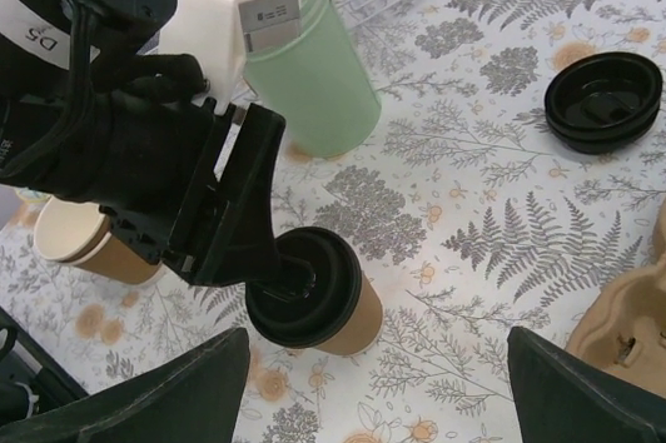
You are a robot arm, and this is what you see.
Question: Is pulling the cup to the right in the photo a way to move it away from the black lid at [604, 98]?
Answer: No

Question: Picture a shutter sliding down over the image from the top. Which gets covered first: the cup or the black lid?
Answer: The black lid

Question: Suppose the cup and the black lid swapped positions. From the camera's view, which side of the cup would the black lid sit on, left or right?
Answer: Left

